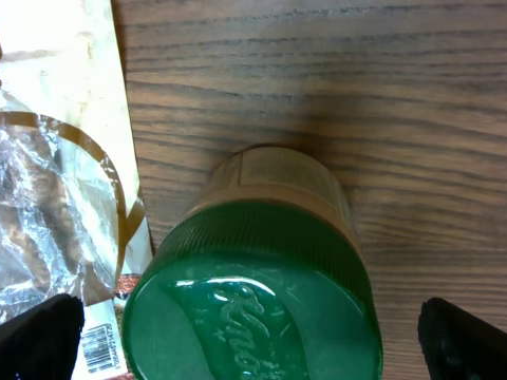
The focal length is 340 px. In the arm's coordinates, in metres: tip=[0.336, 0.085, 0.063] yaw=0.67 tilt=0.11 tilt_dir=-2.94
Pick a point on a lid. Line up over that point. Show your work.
Lid: at (250, 307)
Where the gripper would land: (256, 314)
Offset right in the picture ≈ 0.001 m
Offset up in the picture ≈ 0.014 m
Picture right, in the arm's axes = (cos(yaw), sin(yaw)) = (cos(0.67), sin(0.67)) = (0.784, 0.621)
Picture up, in the arm's axes = (-sin(yaw), cos(yaw)) = (-0.621, 0.784)
Move = offset right × picture right + offset up × picture up = 0.001 × (0.784, 0.621) + 0.014 × (-0.621, 0.784) = (-0.008, 0.012) m
Target = tip + move = (0.336, 0.085) + (-0.008, 0.012) = (0.328, 0.097) m
Length of the move = √((-0.008)² + 0.012²) = 0.014 m
Lined up before the move (within 0.02 m)? 0.014 < 0.02, so yes
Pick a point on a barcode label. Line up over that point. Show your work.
Barcode label: at (96, 343)
Where the gripper would land: (256, 314)
Offset right in the picture ≈ -0.083 m
Offset up in the picture ≈ -0.067 m
Picture right, in the arm's axes = (cos(yaw), sin(yaw)) = (cos(0.67), sin(0.67)) = (0.784, 0.621)
Picture up, in the arm's axes = (-sin(yaw), cos(yaw)) = (-0.621, 0.784)
Move = offset right × picture right + offset up × picture up = -0.083 × (0.784, 0.621) + (-0.067) × (-0.621, 0.784) = (-0.023, -0.104) m
Target = tip + move = (0.336, 0.085) + (-0.023, -0.104) = (0.313, -0.019) m
Length of the move = √((-0.023)² + (-0.104)²) = 0.107 m
Lined up before the move (within 0.02 m)? 0.107 ≥ 0.02, so no
